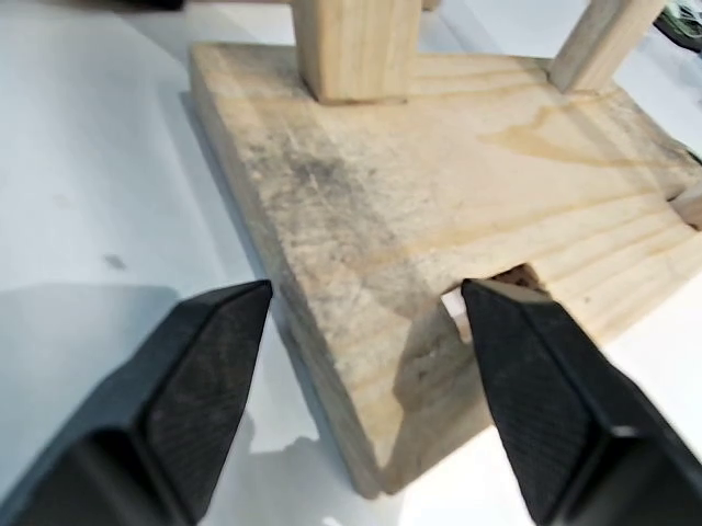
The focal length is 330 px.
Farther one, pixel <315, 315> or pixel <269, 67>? Pixel <269, 67> is the farther one.
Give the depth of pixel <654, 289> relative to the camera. It's about 142 mm away.
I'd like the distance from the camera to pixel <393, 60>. I'd estimate 125 mm.
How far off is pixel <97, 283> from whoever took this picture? Close to 105 mm.
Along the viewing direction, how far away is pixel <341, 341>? 89 mm from the camera.
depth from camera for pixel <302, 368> Depth: 114 mm.
